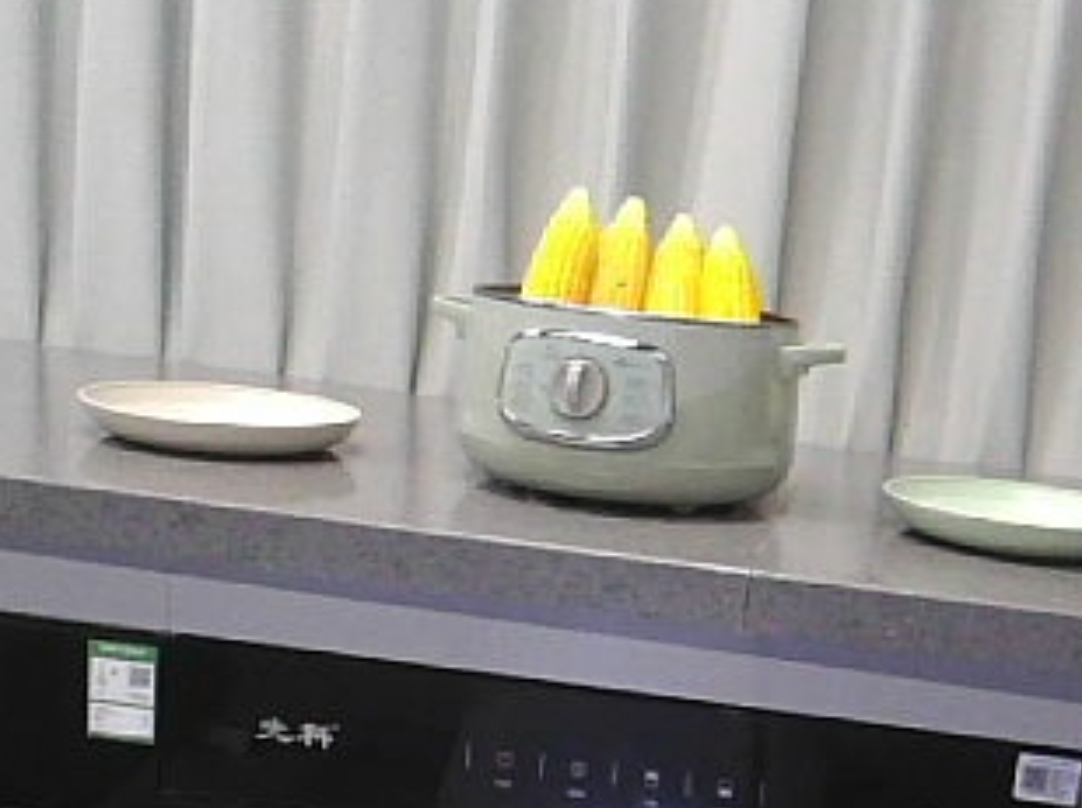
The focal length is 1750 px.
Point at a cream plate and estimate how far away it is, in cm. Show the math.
Location: (253, 421)
Edge pixels: (88, 409), (350, 427)
Size in pixels = √((350 - 88)² + (427 - 409)²) = 263 px
True size ≈ 17.4 cm
Depth = focal length × true size / size in pixels = 1750 × 17.4 / 263 = 115.8 cm
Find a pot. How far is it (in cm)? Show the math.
Location: (597, 404)
Edge pixels: (458, 383), (796, 419)
Size in pixels = √((796 - 458)² + (419 - 383)²) = 340 px
True size ≈ 23.4 cm
Depth = focal length × true size / size in pixels = 1750 × 23.4 / 340 = 120.4 cm
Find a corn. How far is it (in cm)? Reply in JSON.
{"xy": [565, 257], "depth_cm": 127.7}
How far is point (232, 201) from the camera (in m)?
1.67
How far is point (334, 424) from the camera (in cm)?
125.0
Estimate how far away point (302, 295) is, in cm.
170.2
